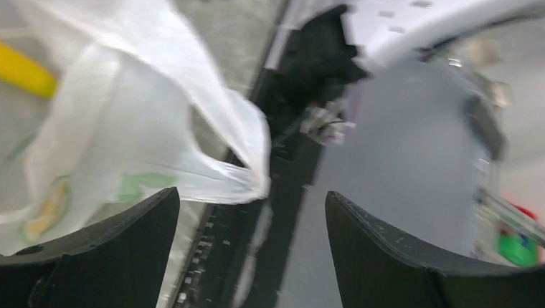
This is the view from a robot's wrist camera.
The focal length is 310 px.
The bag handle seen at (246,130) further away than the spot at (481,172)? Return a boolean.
False
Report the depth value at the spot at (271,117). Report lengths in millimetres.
Around 427mm
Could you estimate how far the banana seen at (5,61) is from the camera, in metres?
Around 0.28m
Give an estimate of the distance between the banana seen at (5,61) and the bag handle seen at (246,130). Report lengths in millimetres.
Around 235mm
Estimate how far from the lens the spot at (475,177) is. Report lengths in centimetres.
Around 65cm
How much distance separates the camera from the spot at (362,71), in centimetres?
Around 33cm
